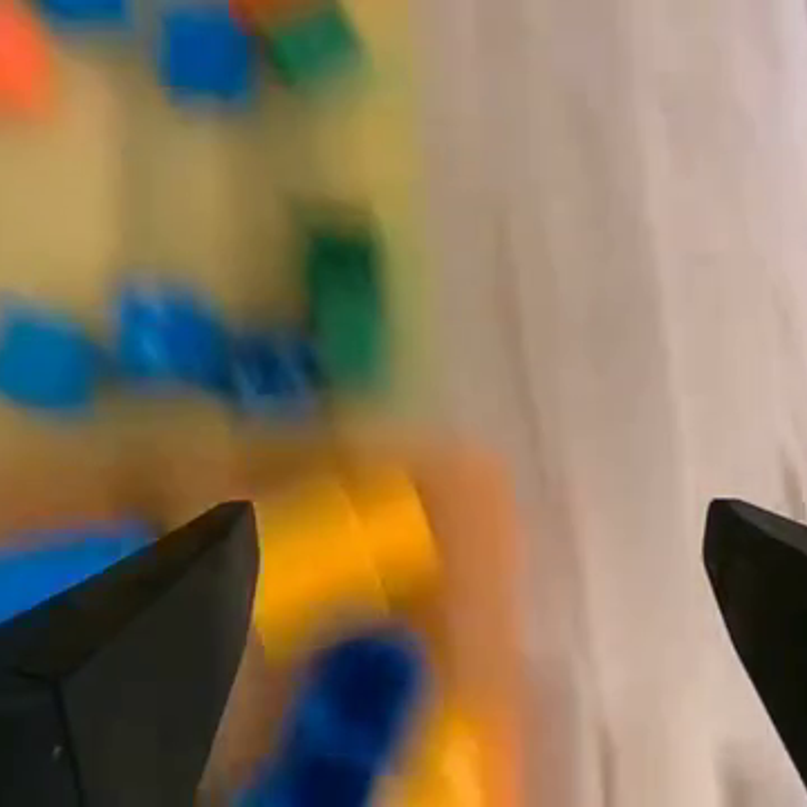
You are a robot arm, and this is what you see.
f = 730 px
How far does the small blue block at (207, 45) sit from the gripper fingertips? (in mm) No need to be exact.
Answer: 257 millimeters
